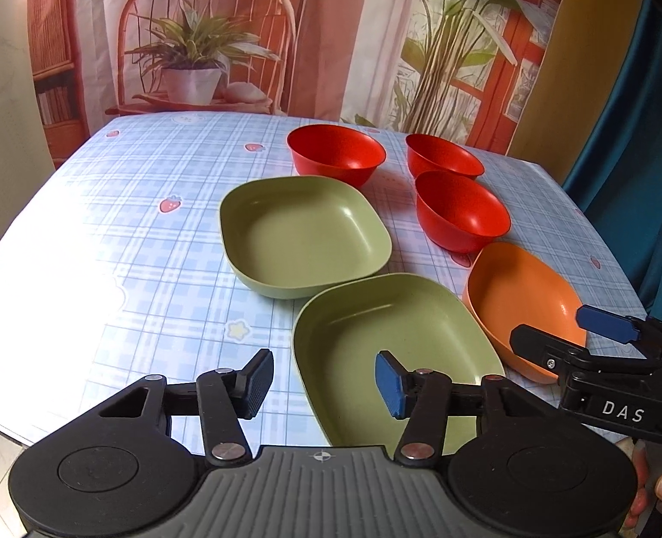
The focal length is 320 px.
(1) Range to the surface at x=255, y=471?
A. 0.091 m
B. 0.052 m
Solution: B
(2) Let me know how far beyond the surface at x=450, y=405 the surface at x=511, y=121 sits along the viewing direction.
A. 0.493 m
B. 0.241 m
Solution: A
(3) If I drew a straight line from the surface at x=255, y=471 to the surface at x=446, y=244, how long would it be?
A. 0.201 m
B. 0.087 m
C. 0.307 m
D. 0.132 m
Solution: C
(4) For this image, determine the depth of the surface at x=579, y=248.
A. 0.638 m
B. 0.413 m
Solution: B
(5) Which is the more distant of the surface at x=564, y=95 and the surface at x=446, y=244?
A. the surface at x=564, y=95
B. the surface at x=446, y=244
Solution: A
(6) What is the true 3D distance from the surface at x=579, y=248 to the surface at x=318, y=279?
A. 0.450 m
B. 0.181 m
C. 0.286 m
Solution: A
(7) Along the viewing direction, how far away is the surface at x=318, y=279?
A. 0.275 m
B. 0.168 m
Solution: A
